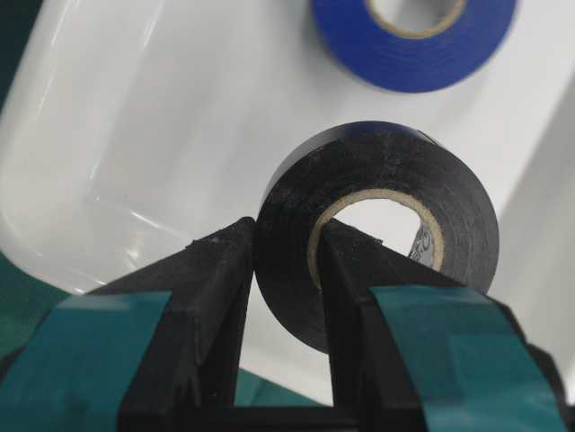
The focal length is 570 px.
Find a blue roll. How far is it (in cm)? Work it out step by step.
Pixel: (398, 60)
Opposite edges: (327, 46), (497, 46)
Size in the image = 497 − 327 = 170 px
Real size ≈ 6.2 cm
Distance from the camera = focal length × real size ÷ size in the image = 570 × 6.2 ÷ 170 = 20.8 cm
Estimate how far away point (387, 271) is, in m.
0.12
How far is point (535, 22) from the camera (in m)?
0.23
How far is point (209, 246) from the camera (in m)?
0.13
